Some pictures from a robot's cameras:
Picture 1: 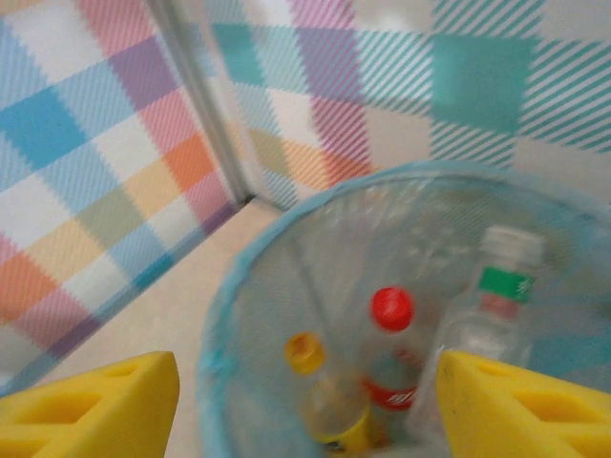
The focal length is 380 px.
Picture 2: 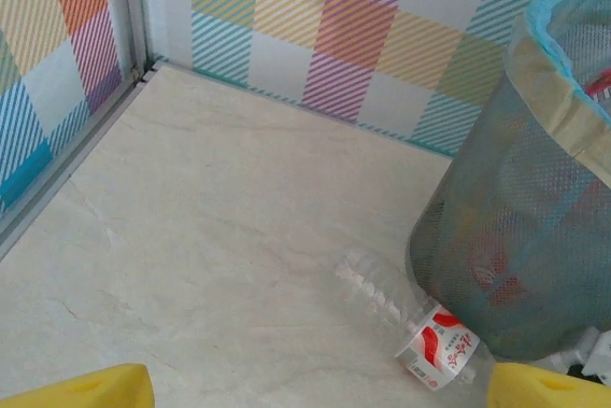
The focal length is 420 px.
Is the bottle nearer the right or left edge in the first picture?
right
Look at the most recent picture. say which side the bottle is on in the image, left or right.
right
